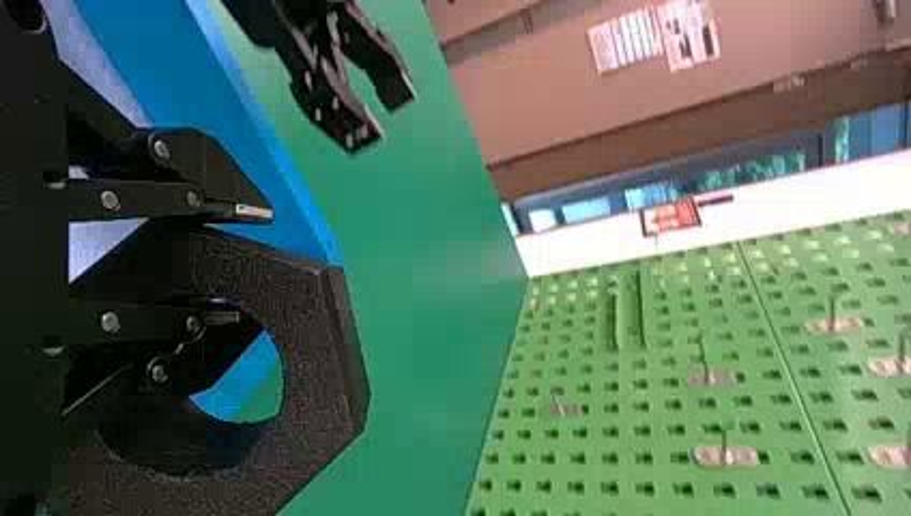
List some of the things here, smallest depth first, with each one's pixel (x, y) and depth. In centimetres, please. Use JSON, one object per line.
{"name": "green perforated board", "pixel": [729, 377], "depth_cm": 74.7}
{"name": "red and white sign", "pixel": [684, 213], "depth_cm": 141.8}
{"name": "white paper sheet", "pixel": [626, 39], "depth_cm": 214.0}

